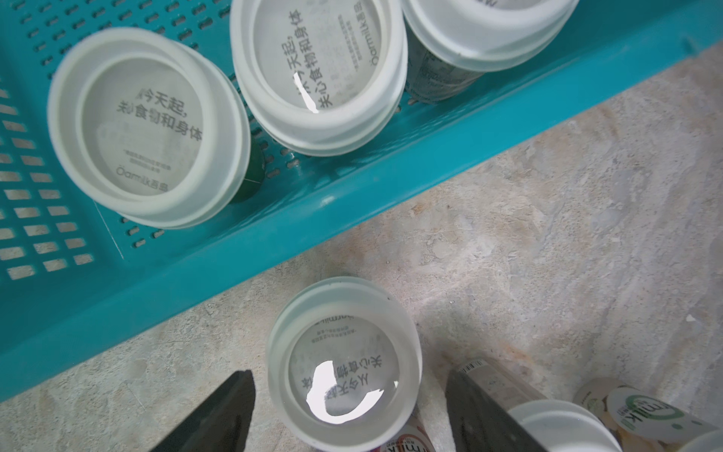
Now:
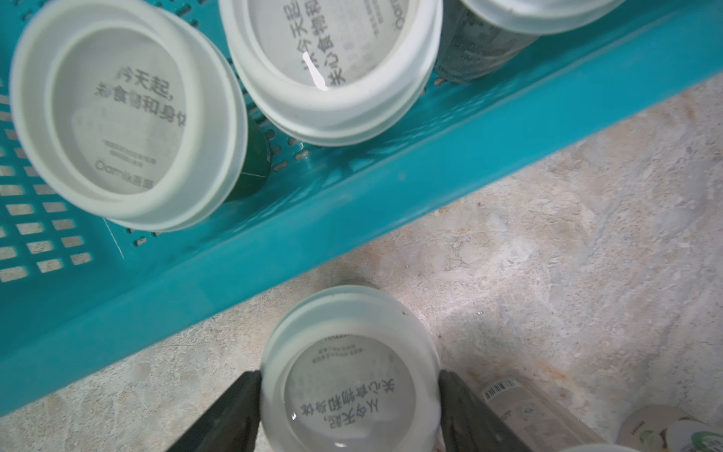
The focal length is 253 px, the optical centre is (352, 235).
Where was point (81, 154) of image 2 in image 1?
[104, 161]
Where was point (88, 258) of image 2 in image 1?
[90, 258]
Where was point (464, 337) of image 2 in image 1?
[439, 324]
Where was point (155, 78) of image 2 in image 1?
[172, 99]
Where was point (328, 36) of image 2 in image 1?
[318, 69]
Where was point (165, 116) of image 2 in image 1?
[180, 130]
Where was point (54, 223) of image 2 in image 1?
[58, 225]
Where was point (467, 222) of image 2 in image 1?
[439, 222]
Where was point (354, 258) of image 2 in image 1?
[341, 255]
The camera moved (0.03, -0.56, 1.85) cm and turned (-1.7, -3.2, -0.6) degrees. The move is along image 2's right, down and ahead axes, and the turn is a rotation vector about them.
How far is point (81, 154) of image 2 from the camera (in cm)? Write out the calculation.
Same point in image 1: (104, 161)
Lens distortion: small
Without the rotation = (104, 161) rotated by (1.7, 3.2, 0.6) degrees = (129, 154)
Shift in x = 129 - 81 = 48 px
Pixels from centre = 129 - 352 = -223 px
Depth = (focal length * move right - pixels from centre * move ahead) / shift = (253 * 0.03 - (-223) * 1.85) / 48 = (7.59 - (-412.55)) / 48 = 420.14 / 48 = 8.8 cm
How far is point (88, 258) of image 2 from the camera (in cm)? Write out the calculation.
Same point in image 1: (90, 258)
Lens distortion: small
Without the rotation = (90, 258) rotated by (1.7, 3.2, 0.6) degrees = (118, 247)
Shift in x = 118 - 88 = 30 px
Pixels from centre = 118 - 352 = -234 px
Depth = (focal length * move right - pixels from centre * move ahead) / shift = (253 * 0.03 - (-234) * 1.85) / 30 = (7.59 - (-432.9)) / 30 = 440.49 / 30 = 14.7 cm
